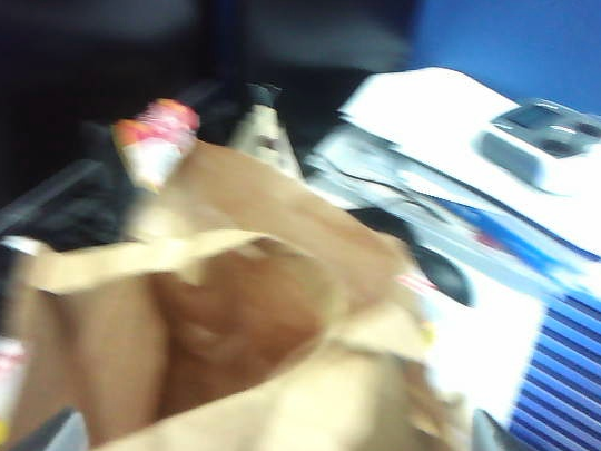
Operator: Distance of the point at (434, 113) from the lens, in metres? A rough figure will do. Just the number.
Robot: 0.74
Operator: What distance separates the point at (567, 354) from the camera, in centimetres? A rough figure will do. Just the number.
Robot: 108
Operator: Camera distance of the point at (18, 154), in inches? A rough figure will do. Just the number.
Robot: 17
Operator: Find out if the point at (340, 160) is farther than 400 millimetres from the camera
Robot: yep
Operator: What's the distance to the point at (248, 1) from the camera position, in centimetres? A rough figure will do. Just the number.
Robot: 58
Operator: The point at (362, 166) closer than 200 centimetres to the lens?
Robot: yep
